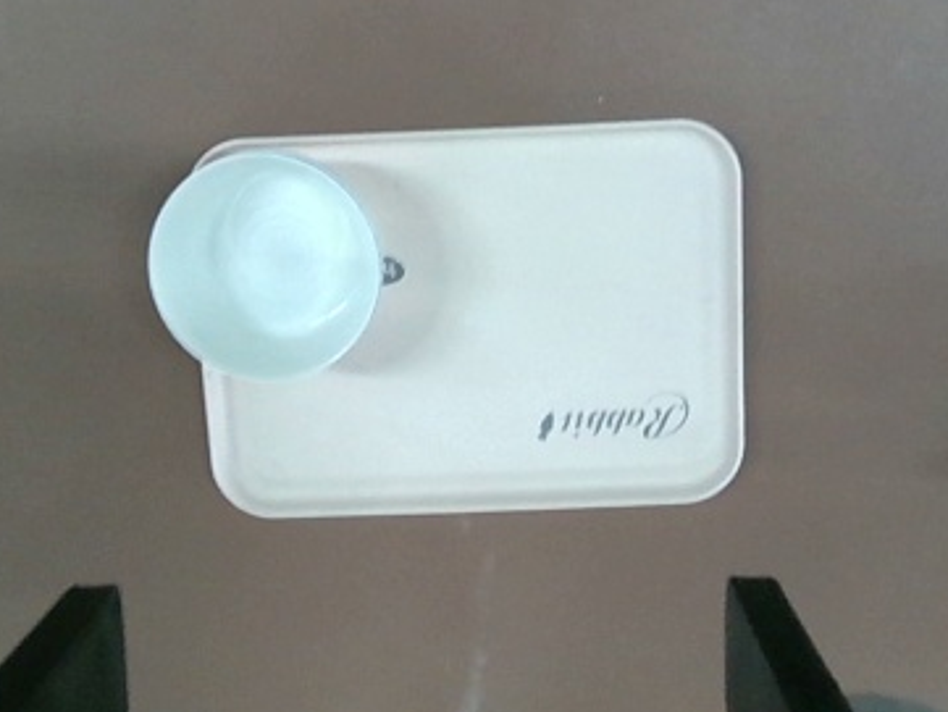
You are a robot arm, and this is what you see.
[request] How far are you from the tray at pixel (x=565, y=313)? Measure from the fingertips. No need to be exact.
[reply] approx 42 cm
